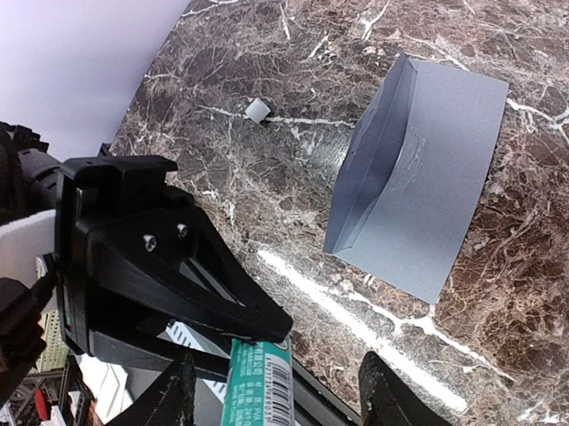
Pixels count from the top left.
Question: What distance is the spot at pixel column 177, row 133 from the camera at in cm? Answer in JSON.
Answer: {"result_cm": 46.8}

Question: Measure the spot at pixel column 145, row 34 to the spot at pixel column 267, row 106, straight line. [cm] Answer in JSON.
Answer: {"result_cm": 44.1}

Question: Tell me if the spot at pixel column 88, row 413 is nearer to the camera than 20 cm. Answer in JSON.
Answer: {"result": false}

